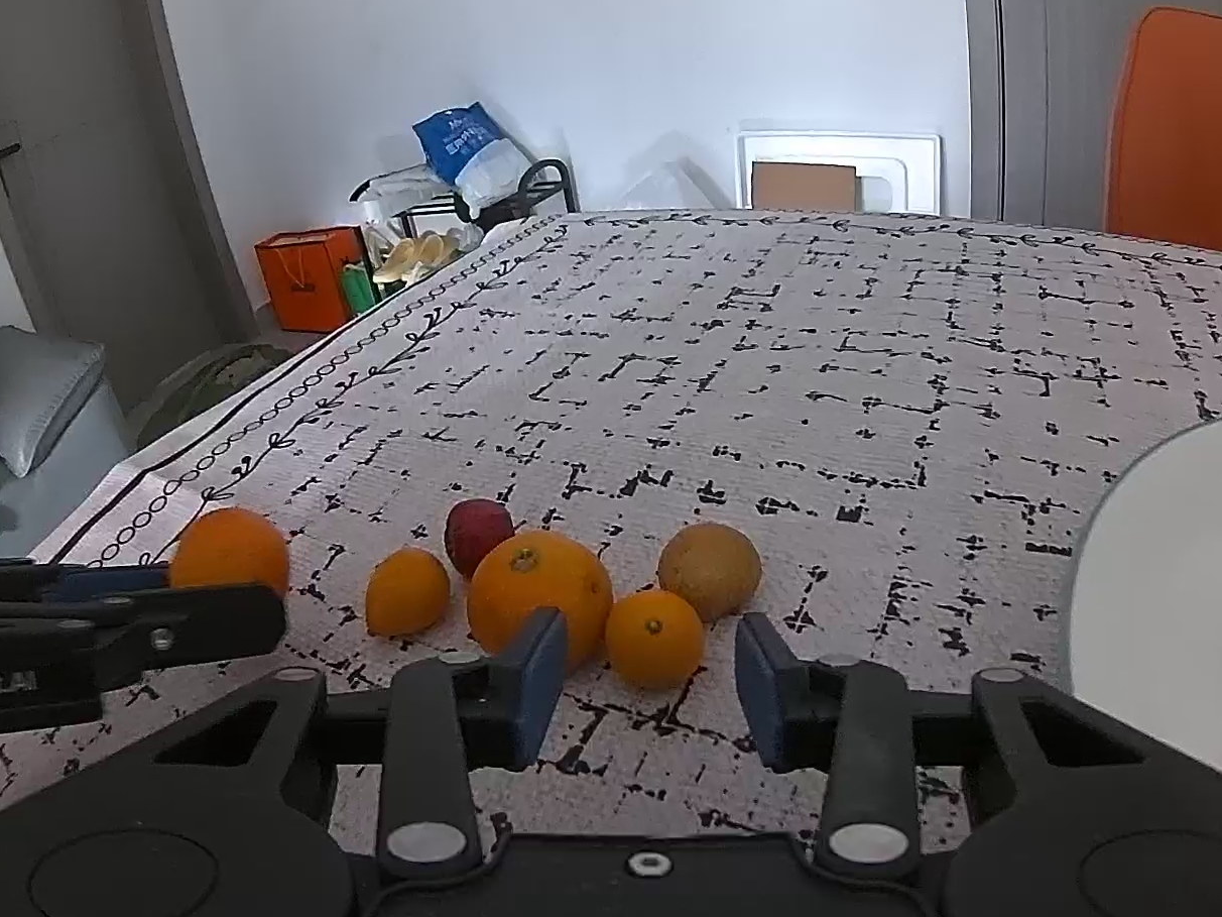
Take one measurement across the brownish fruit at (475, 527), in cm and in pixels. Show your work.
Physical span ~ 2.3 cm
Endpoints: (447, 556), (500, 503)
Apparent span = sqrt((500 - 447)**2 + (556 - 503)**2) = 75 px
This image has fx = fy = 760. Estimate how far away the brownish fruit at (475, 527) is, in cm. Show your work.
Depth = focal length * physical span / apparent span = 760 * 2.3 / 75 = 23.3 cm
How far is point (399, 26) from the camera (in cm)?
178.4
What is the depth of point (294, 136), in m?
2.124
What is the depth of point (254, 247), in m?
2.381
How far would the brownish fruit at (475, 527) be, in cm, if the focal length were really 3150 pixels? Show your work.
Depth = focal length * physical span / apparent span = 3150 * 2.3 / 75 = 96.6 cm
